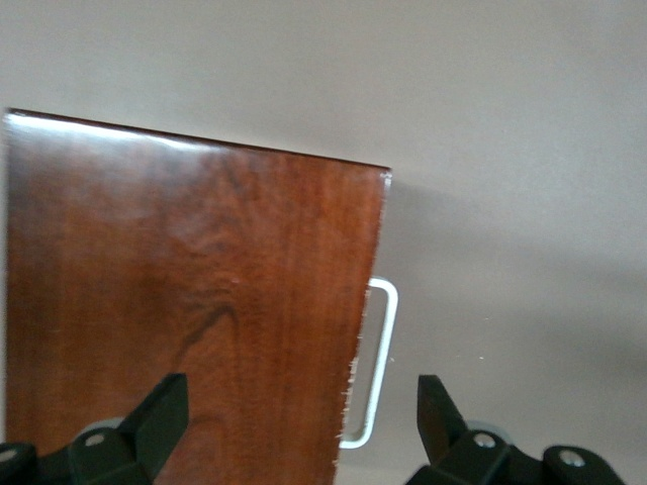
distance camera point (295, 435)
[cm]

30.4

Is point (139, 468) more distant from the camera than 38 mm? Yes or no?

Yes.

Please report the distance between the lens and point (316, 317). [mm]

287

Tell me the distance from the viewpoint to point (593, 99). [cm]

46.6

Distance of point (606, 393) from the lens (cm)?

53.6

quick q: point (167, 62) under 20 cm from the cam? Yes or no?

No.

